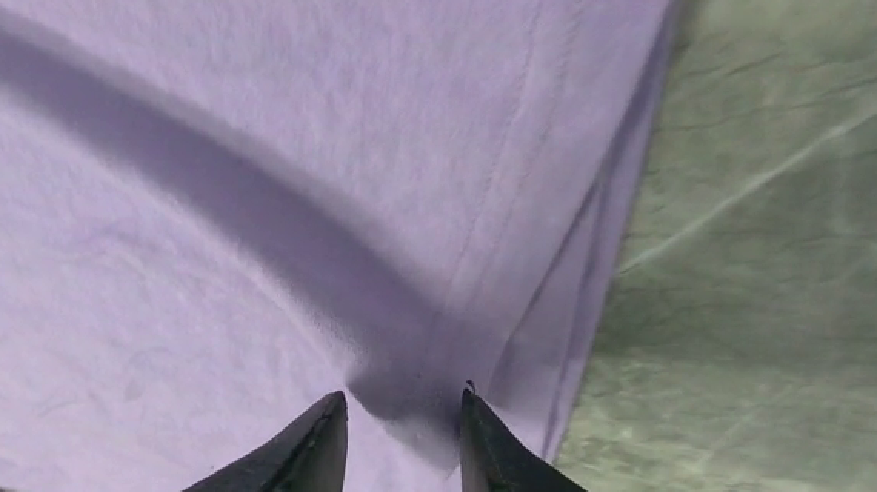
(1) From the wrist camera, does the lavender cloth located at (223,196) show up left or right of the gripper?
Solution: left
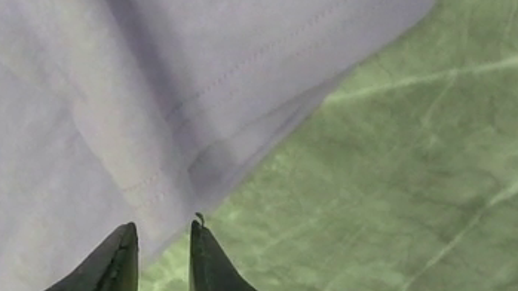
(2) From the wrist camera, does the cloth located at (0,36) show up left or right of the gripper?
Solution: left
